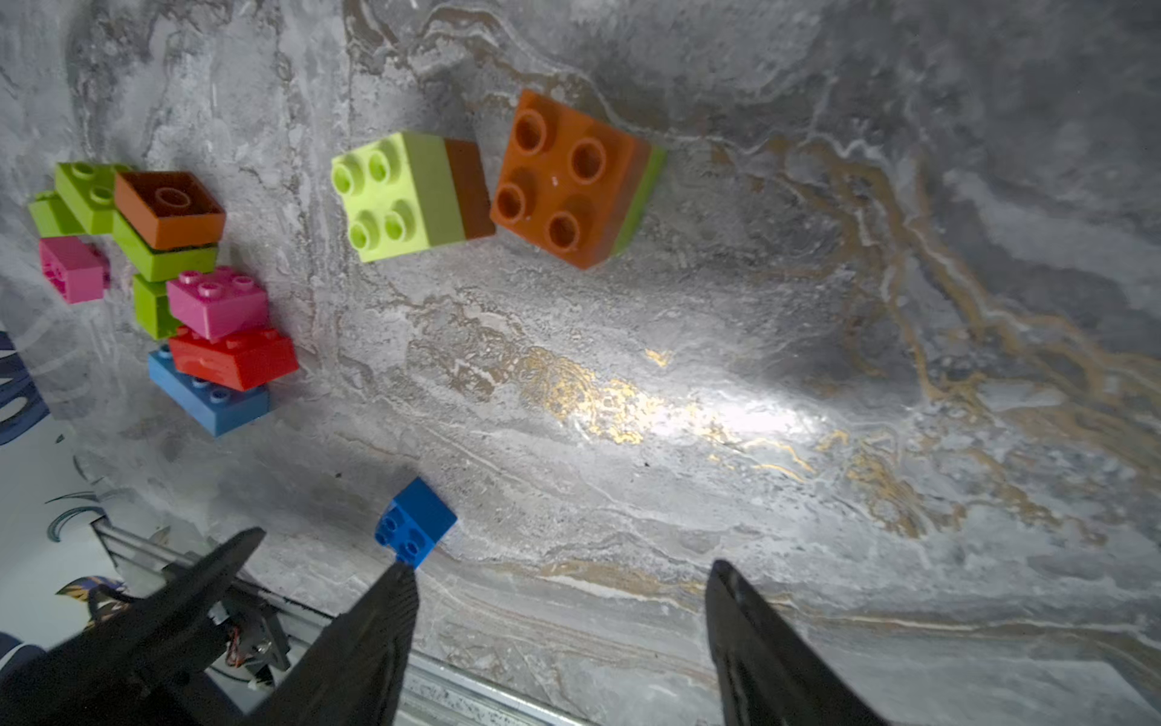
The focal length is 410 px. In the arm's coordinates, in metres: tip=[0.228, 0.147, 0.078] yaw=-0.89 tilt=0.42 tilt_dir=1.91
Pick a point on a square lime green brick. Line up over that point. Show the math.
Square lime green brick: pixel (393, 183)
Where the gripper would land: (639, 435)
Offset right in the image ≈ -0.070 m
Offset up in the image ≈ 0.085 m
Image right, in the arm's axes = (cos(yaw), sin(yaw)) = (cos(-0.89), sin(-0.89)) = (0.629, -0.777)
Image up, in the arm's axes = (-sin(yaw), cos(yaw)) = (0.777, 0.629)
Move = offset right × image right + offset up × image up = -0.070 × (0.629, -0.777) + 0.085 × (0.777, 0.629) = (0.022, 0.108) m
Target = tip + move = (0.228, 0.147) + (0.022, 0.108) = (0.250, 0.255) m
Length of the move = √(0.022² + 0.108²) = 0.110 m
Lined up already (within 0.02 m)? 0.110 ≥ 0.02, so no
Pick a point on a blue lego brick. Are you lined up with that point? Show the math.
Blue lego brick: pixel (219, 406)
Where the gripper would land: (639, 435)
Offset right in the image ≈ -0.242 m
Offset up in the image ≈ -0.025 m (measured parallel to the ground, though from here the point appears above the landing spot)
Image right, in the arm's axes = (cos(yaw), sin(yaw)) = (cos(-0.89), sin(-0.89)) = (0.629, -0.777)
Image up, in the arm's axes = (-sin(yaw), cos(yaw)) = (0.777, 0.629)
Move = offset right × image right + offset up × image up = -0.242 × (0.629, -0.777) + (-0.025) × (0.777, 0.629) = (-0.172, 0.172) m
Target = tip + move = (0.228, 0.147) + (-0.172, 0.172) = (0.056, 0.319) m
Length of the move = √((-0.172)² + 0.172²) = 0.243 m
Lined up (within 0.02 m)? 0.243 ≥ 0.02, so no
